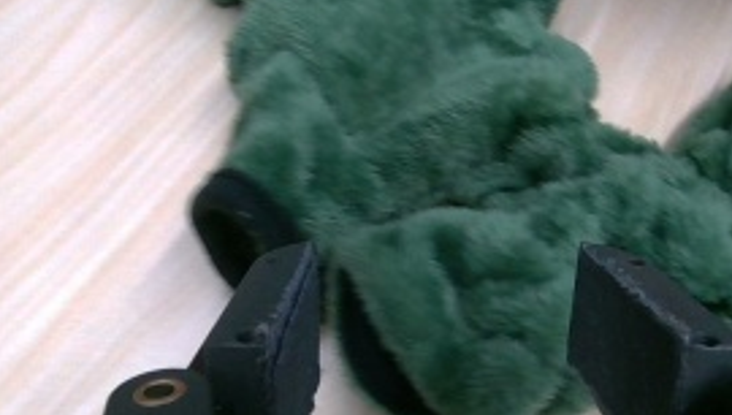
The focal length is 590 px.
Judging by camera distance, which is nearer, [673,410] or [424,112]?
[673,410]

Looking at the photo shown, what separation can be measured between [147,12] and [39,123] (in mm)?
63

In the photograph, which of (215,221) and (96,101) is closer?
(215,221)

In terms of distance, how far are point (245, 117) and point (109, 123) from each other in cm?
7.9

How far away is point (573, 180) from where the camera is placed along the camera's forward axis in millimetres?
150

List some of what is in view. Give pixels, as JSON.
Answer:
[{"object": "plush fabric", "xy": [473, 199]}]

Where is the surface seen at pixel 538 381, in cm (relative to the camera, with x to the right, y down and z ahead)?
(3.9, 4.0, 13.0)

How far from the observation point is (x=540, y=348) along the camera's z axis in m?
0.130

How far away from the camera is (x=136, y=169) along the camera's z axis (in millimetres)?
207

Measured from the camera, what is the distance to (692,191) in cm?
14.8

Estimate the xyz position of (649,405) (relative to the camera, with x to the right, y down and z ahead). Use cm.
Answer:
(3.8, 2.6, 7.4)

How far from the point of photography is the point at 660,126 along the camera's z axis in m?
0.217

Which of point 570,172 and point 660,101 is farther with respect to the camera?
point 660,101

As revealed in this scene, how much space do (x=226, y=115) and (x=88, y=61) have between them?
0.200ft

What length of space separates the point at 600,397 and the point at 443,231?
0.057m

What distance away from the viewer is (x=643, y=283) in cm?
8.3

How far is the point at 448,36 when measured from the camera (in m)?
0.177

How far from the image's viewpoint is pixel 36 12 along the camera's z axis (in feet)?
0.807
